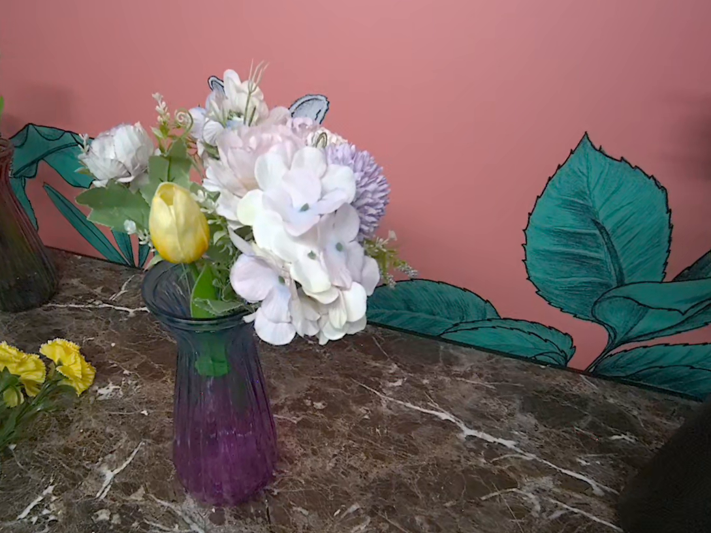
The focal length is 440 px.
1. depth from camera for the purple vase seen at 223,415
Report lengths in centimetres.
34.1 centimetres from the camera.
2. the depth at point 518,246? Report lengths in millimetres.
The depth is 618 millimetres.
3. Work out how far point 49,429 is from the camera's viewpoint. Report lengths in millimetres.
The depth is 432 millimetres.
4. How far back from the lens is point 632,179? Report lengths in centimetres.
About 56.2 centimetres from the camera.
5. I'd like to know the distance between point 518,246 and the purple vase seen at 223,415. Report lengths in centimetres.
Around 43.9 centimetres, point to point.
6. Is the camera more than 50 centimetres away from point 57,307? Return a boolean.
True
